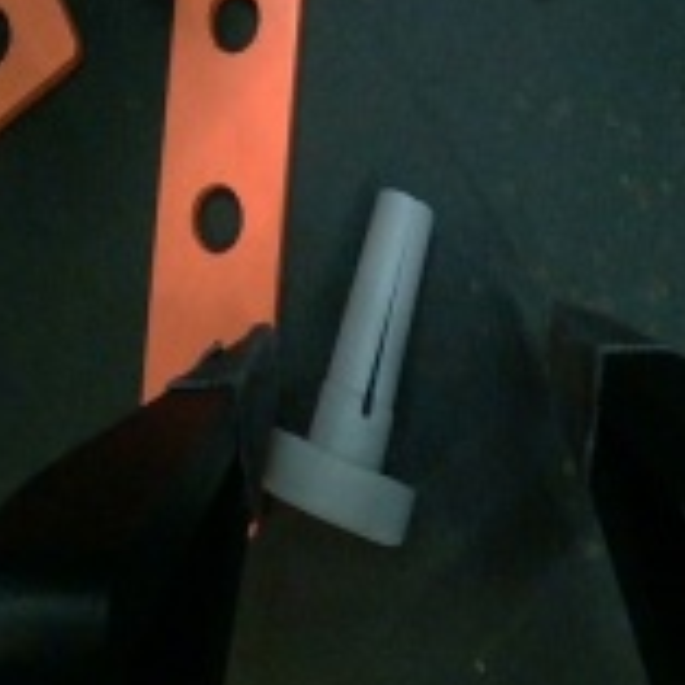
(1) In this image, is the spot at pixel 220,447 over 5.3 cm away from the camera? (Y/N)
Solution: Y.
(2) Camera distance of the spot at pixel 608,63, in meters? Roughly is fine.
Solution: ~0.16 m.
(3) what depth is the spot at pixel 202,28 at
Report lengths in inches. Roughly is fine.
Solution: ~6 in.
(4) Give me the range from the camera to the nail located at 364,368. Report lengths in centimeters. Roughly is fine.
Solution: ~15 cm.
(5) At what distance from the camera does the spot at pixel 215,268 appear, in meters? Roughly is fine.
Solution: ~0.17 m.
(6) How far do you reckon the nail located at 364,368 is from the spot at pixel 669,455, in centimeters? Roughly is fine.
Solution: ~7 cm.
